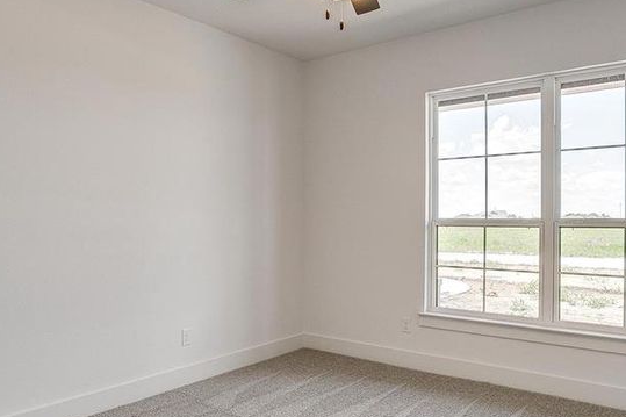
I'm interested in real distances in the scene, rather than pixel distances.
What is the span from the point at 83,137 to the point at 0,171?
53cm

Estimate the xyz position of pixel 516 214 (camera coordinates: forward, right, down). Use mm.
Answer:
(3829, 1482, 48)

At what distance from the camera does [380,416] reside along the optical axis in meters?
3.10

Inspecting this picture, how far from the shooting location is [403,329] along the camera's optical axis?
4179 millimetres

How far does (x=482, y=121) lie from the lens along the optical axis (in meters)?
4.00

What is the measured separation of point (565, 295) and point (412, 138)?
5.27 feet

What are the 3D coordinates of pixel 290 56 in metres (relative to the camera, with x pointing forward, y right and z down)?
(4.68, -0.22, -1.41)

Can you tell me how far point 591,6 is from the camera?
11.4 ft

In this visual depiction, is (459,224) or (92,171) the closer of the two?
(92,171)

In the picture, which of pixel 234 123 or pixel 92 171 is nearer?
pixel 92 171

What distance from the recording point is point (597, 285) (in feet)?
11.5

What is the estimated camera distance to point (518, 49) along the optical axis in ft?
12.3

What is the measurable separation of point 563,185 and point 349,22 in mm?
1939

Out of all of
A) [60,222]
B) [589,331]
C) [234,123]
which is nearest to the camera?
[60,222]

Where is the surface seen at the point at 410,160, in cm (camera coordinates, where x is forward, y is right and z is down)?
(420, 78, -39)

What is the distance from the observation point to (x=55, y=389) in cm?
281

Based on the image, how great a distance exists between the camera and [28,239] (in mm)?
2710

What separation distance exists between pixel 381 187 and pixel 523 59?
1403 mm

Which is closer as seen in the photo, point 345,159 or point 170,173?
point 170,173

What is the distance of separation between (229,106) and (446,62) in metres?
1.74

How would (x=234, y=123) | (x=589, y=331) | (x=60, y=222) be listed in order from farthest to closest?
(x=234, y=123)
(x=589, y=331)
(x=60, y=222)

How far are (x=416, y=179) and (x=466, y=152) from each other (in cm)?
43

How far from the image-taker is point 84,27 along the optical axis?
9.85ft
